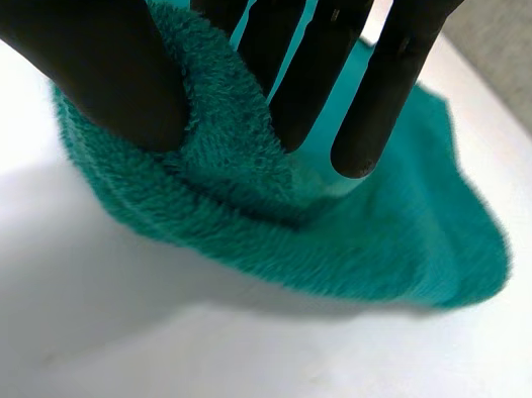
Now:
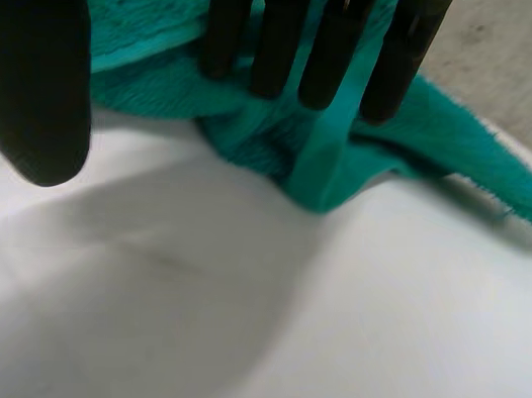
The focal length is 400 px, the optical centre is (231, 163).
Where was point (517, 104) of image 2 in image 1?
out of view
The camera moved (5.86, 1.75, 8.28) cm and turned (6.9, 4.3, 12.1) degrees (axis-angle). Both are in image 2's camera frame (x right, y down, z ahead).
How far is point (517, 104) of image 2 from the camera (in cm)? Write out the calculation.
Same point in image 1: out of view, so can't triangulate
Estimated depth ≈ 47.8 cm
